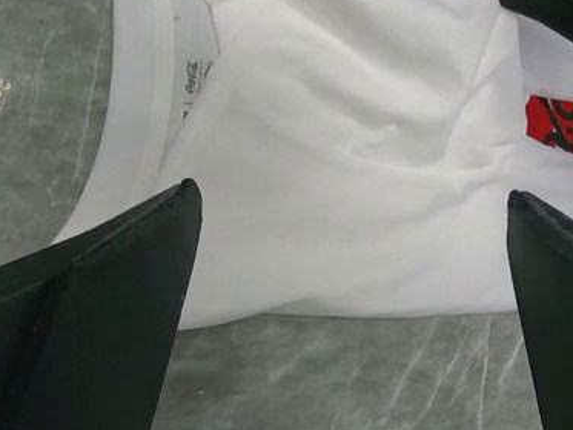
What is the Euclidean distance from the gripper fingertips to the white t-shirt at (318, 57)? Approx. 221 mm
